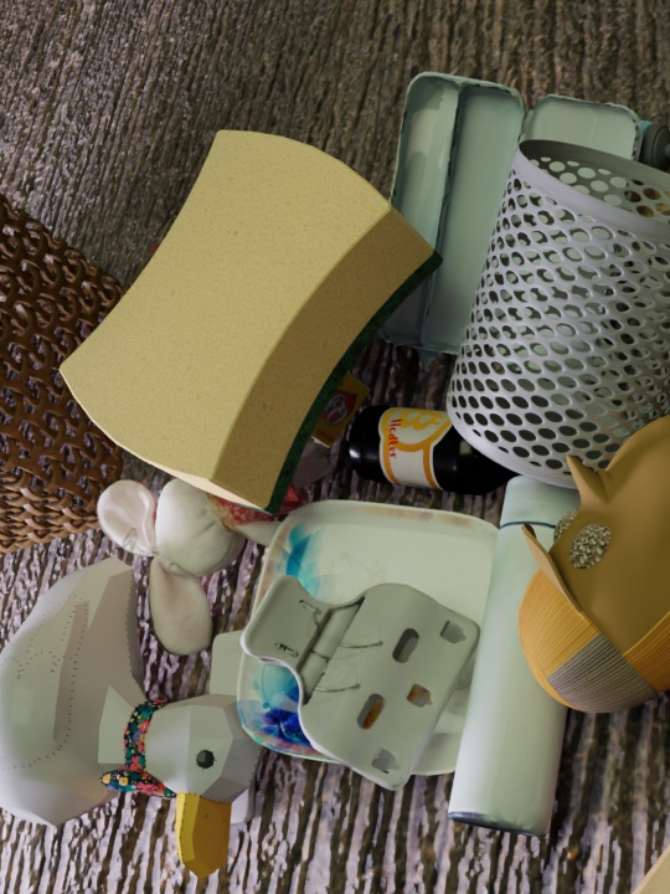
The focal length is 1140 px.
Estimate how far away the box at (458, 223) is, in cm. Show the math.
Edges: (423, 72), (423, 362)
Real span across the view ~ 21.5 cm
Apparent span = 362 - 72 = 290 px
Distance from the camera = focal length * real span / apparent span = 1140 * 21.5 / 290 = 84.5 cm
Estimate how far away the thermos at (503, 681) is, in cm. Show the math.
Edges: (558, 487), (496, 829)
Real span across the view ~ 22.9 cm
Apparent span = sqrt((558 - 496)**2 + (829 - 487)**2) = 348 px
Distance from the camera = focal length * real span / apparent span = 1140 * 22.9 / 348 = 75.0 cm
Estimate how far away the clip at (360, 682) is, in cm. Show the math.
Edges: (254, 611), (445, 709)
Real span across the view ~ 14.5 cm
Apparent span = sqrt((445 - 254)**2 + (709 - 611)**2) = 215 px
Distance from the camera = focal length * real span / apparent span = 1140 * 14.5 / 215 = 76.9 cm
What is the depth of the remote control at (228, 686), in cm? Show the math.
Edges: (222, 633), (236, 826)
Real span across the view ~ 14.8 cm
Apparent span = sqrt((236 - 222)**2 + (826 - 633)**2) = 194 px
Distance from the camera = focal length * real span / apparent span = 1140 * 14.8 / 194 = 87.0 cm
